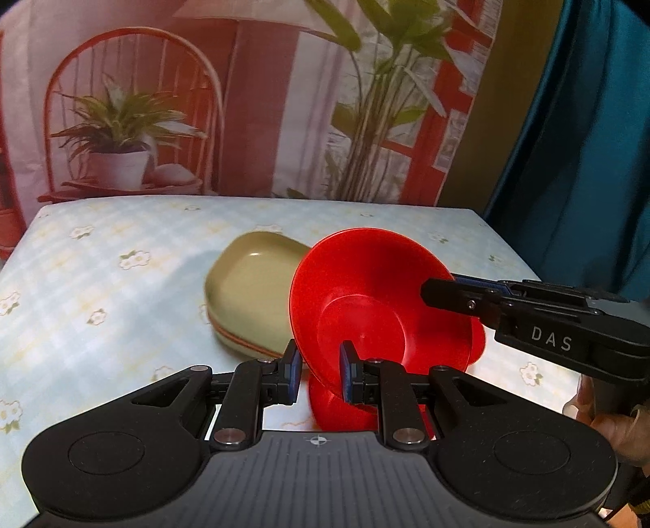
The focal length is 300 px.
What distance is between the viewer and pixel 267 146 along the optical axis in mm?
546

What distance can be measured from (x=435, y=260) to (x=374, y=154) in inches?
18.38

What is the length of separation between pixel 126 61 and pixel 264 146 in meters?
0.330

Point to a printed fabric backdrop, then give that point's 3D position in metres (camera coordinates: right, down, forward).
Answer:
(252, 101), at (-0.121, -0.312, 0.477)

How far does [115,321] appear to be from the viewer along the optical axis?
0.901 ft

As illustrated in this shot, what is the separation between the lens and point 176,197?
1.610ft

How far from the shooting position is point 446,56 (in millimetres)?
450

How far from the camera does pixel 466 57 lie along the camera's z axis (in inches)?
17.74

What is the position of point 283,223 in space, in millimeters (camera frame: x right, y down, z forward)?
(-57, -81, 478)

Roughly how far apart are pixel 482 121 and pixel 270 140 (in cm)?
49.0

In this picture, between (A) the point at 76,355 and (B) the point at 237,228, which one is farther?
(B) the point at 237,228

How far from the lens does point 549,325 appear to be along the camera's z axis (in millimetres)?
112

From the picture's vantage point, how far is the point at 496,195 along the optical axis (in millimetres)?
760

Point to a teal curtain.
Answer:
(576, 154)

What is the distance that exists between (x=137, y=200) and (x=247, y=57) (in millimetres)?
317

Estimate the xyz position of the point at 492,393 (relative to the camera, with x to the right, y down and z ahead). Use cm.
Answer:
(5.0, 3.4, 7.2)

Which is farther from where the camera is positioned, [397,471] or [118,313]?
[118,313]

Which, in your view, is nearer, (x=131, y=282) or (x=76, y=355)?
(x=76, y=355)

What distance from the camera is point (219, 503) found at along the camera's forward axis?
0.040m
